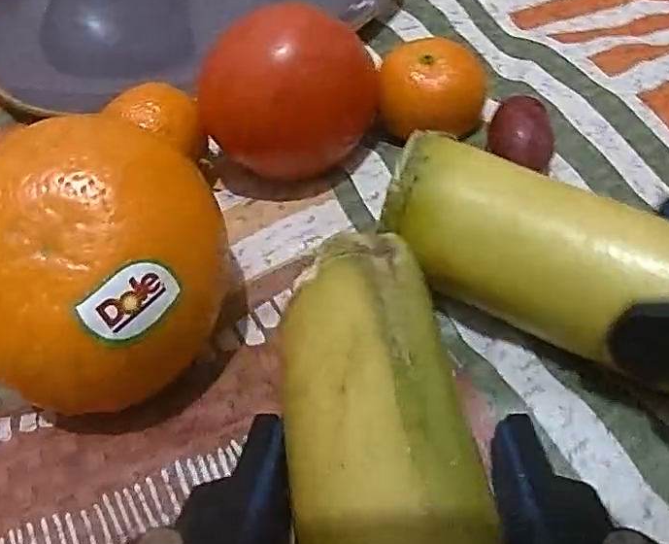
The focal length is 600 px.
The depth of the point at (x=254, y=506) is 0.089 m.
The depth of the point at (x=571, y=15) is 0.220 m.
Of the point at (x=68, y=192) and the point at (x=213, y=98), the camera is closer to the point at (x=68, y=192).
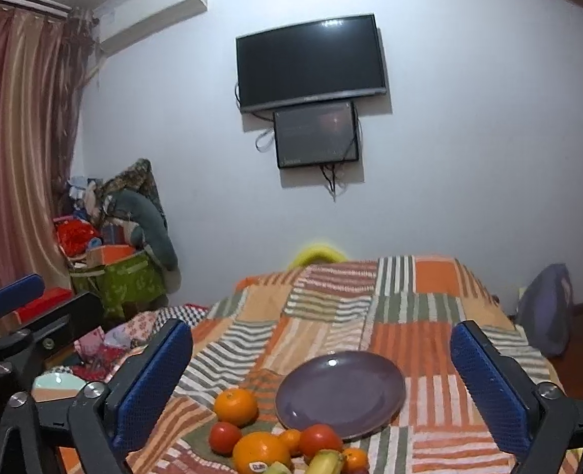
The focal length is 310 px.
The depth of the point at (x=96, y=80) is 1.772 m.
The depth of the point at (x=198, y=358) is 0.562 m.
Of the point at (x=443, y=344) and the point at (x=407, y=388), the camera is closer to the point at (x=407, y=388).
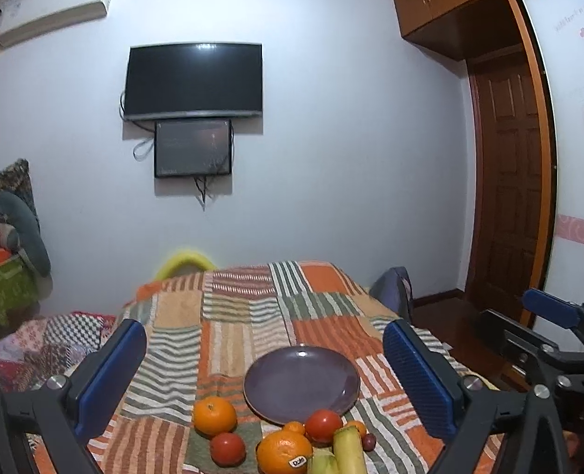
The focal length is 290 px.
The depth of the point at (x=354, y=239) is 1.754 m.
The depth of the point at (x=170, y=412) is 0.350 m.
Of the point at (x=433, y=96) and the point at (x=197, y=182), the camera is closer to the point at (x=197, y=182).
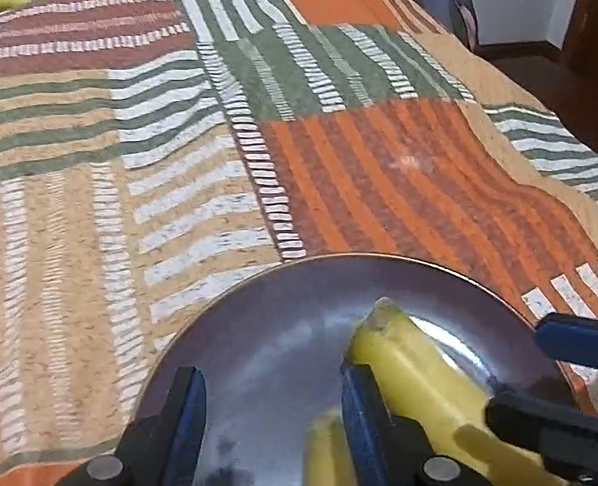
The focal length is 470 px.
The depth of the point at (x=462, y=290) is 0.212 m.
The depth of the point at (x=165, y=283) is 0.241 m.
Of the point at (x=524, y=306) and the point at (x=38, y=82), the camera is closer to the point at (x=524, y=306).
